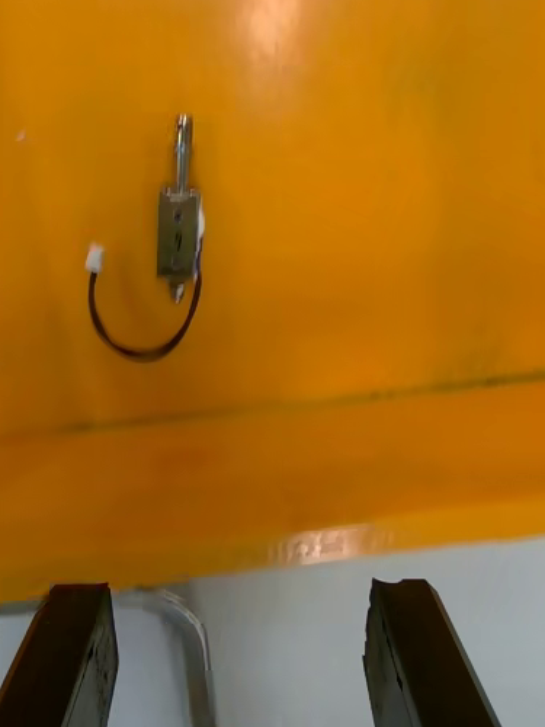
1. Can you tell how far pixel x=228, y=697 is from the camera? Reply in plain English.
About 320 mm.
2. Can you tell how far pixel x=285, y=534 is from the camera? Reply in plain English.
About 180 mm.
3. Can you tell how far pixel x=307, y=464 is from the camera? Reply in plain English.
About 208 mm.
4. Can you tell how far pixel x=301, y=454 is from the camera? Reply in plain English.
About 213 mm.
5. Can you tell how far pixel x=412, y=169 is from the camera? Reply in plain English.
About 202 mm.
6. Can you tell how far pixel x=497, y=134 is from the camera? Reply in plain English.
About 201 mm.
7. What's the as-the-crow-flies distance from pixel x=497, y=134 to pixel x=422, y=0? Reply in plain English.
Estimated: 52 mm.
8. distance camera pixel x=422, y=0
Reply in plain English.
It's 178 mm away.
